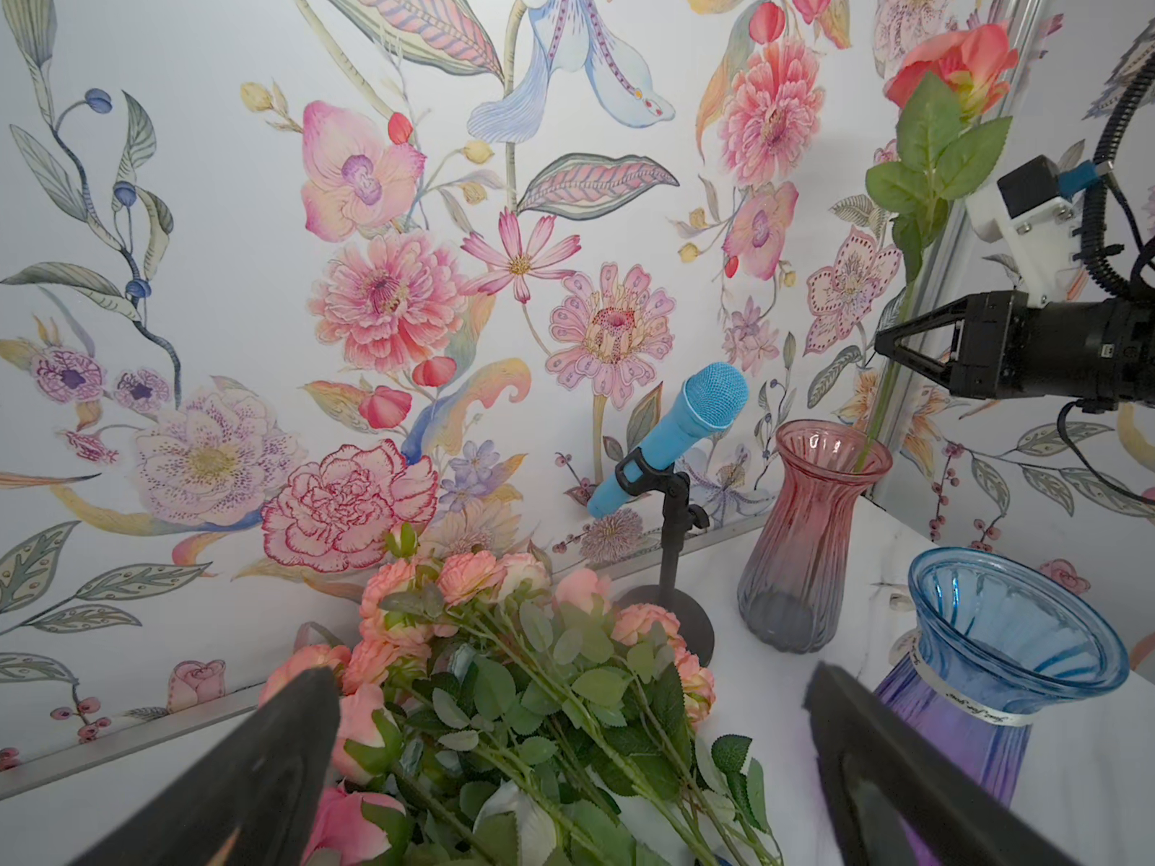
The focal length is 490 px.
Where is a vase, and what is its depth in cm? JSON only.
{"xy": [795, 569], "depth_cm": 48.3}
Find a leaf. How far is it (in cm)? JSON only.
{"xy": [588, 185], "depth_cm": 43.2}
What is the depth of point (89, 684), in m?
0.427
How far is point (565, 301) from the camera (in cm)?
46.8
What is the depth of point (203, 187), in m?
0.327
